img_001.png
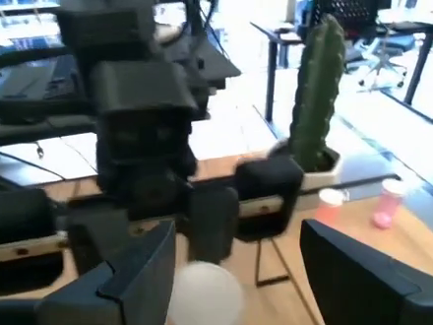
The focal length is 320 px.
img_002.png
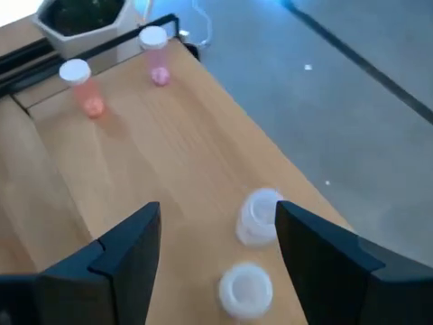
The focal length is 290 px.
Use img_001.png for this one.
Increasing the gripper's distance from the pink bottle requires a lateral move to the left.
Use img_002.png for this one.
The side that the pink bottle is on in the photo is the left.
